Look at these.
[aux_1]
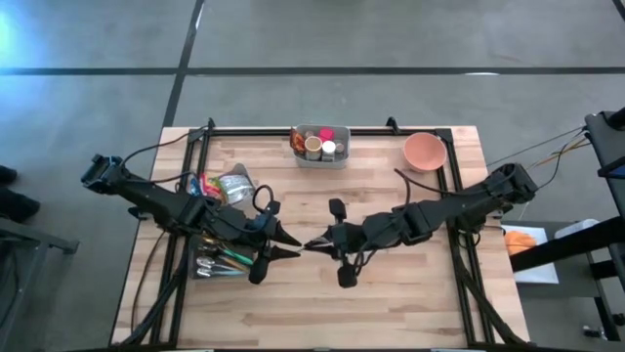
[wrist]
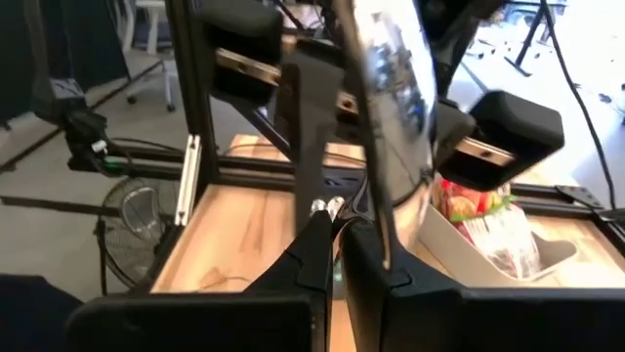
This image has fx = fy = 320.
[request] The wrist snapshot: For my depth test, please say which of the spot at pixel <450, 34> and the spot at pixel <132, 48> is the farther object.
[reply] spot at pixel <132, 48>
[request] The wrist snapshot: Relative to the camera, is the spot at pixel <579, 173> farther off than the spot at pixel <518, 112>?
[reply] Yes.
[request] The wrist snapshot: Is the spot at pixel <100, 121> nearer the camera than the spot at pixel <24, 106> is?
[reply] Yes.
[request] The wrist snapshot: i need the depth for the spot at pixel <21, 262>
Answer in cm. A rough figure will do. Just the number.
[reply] 143
